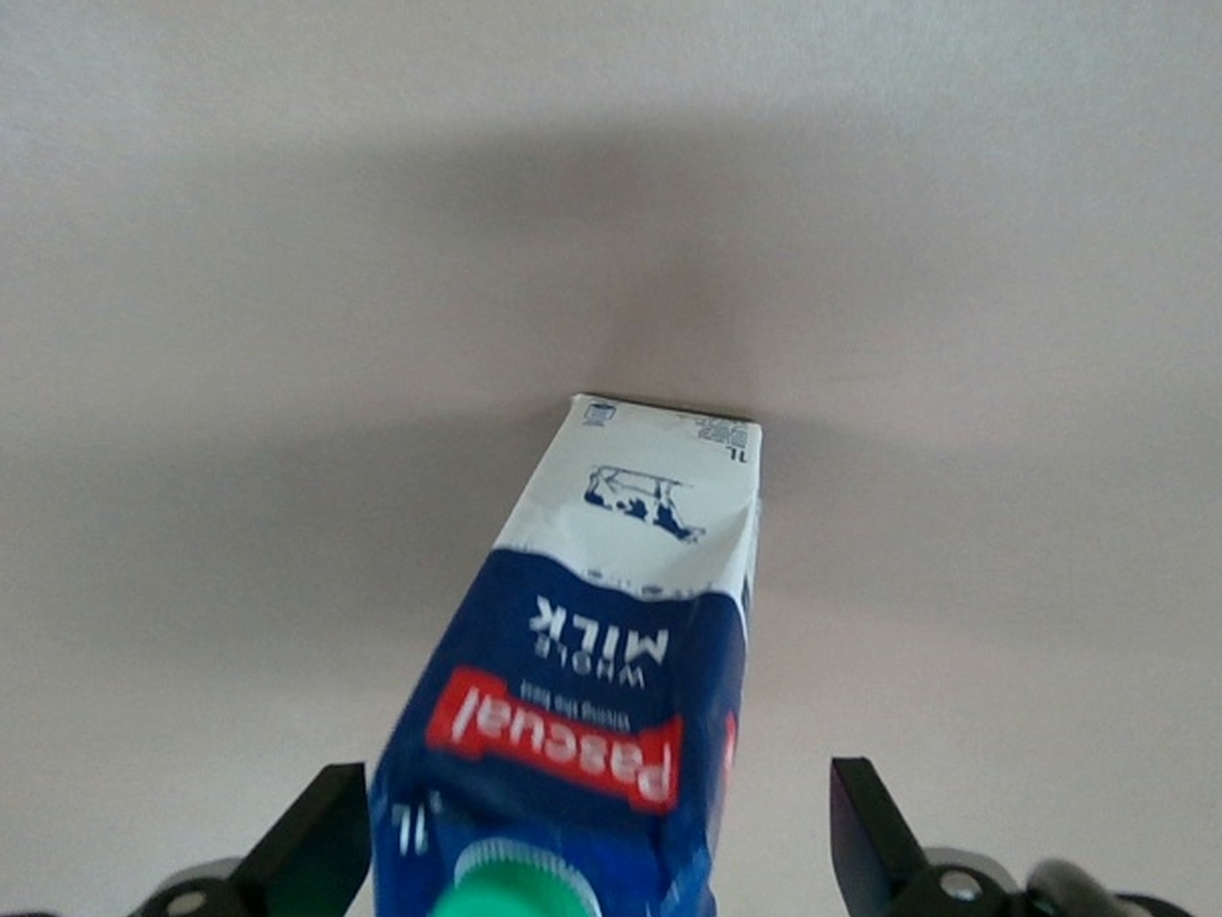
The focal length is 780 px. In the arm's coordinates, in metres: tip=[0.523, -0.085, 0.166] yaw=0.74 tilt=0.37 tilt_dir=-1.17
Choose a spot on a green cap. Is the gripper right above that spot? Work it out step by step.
Green cap: pixel (514, 913)
Going straight down, the gripper lands at: (599, 772)
Error right in the image ≈ -0.011 m
Error up in the image ≈ -0.006 m
Image right, in the arm's axes = (cos(yaw), sin(yaw)) = (cos(0.74), sin(0.74)) = (0.738, 0.674)
Image up, in the arm's axes = (-sin(yaw), cos(yaw)) = (-0.674, 0.738)
Move = error right × image right + error up × image up = -0.011 × (0.738, 0.674) + (-0.006) × (-0.674, 0.738) = (-0.004, -0.012) m
New position = tip + move = (0.523, -0.085) + (-0.004, -0.012) = (0.519, -0.097) m
Distance to move = √((-0.004)² + (-0.012)²) = 0.013 m
Lined up (within 0.02 m)? 0.013 < 0.02, so yes
